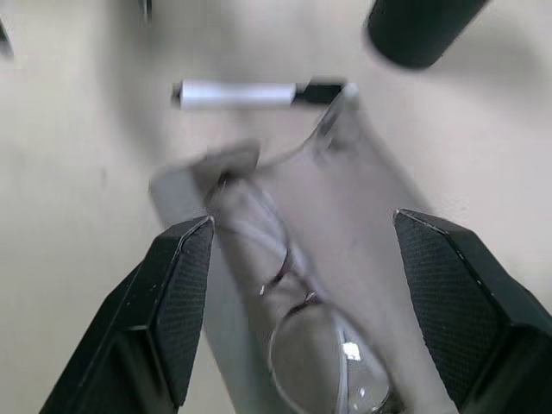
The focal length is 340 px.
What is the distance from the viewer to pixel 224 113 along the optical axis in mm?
201

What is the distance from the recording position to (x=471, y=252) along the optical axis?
70 mm

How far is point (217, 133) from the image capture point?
0.195 m

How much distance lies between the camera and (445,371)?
0.074 m

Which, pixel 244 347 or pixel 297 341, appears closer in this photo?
pixel 244 347

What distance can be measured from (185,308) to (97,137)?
5.65 inches

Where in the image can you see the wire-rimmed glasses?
(293, 345)

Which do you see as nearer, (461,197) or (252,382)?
(252,382)

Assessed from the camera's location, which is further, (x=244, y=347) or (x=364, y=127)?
(x=364, y=127)

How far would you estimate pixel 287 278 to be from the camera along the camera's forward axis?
168 mm

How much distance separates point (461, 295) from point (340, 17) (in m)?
0.247

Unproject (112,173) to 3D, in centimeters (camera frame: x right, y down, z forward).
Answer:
(-8.2, -1.7, 17.5)

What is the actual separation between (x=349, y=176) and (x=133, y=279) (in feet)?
0.509

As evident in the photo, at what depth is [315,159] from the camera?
20.0cm

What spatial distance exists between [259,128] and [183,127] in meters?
0.044

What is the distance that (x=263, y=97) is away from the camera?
0.204 meters

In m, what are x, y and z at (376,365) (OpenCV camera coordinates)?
(0.049, 0.075, 0.159)

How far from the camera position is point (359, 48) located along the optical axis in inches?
9.65
